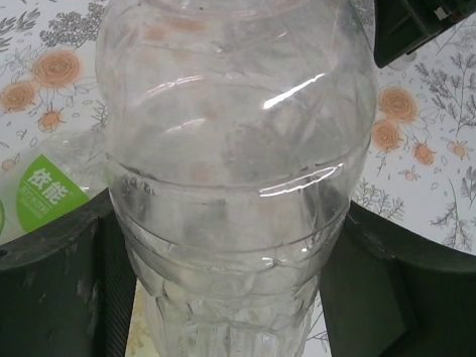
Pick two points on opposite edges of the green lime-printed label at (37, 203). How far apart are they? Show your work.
Actual span ≈ 3.8 cm
Opposite edges: (19, 222), (65, 176)
Apparent span = √((65 − 19)² + (222 − 176)²) = 65 px
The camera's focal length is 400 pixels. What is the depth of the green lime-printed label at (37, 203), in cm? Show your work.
Distance = focal length × actual span ÷ apparent span = 400 × 3.8 ÷ 65 = 23.4 cm
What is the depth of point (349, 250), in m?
0.092
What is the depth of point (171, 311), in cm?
8.0
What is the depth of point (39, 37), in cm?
37.0
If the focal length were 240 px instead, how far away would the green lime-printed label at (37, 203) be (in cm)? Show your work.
Distance = focal length × actual span ÷ apparent span = 240 × 3.8 ÷ 65 = 14.0 cm
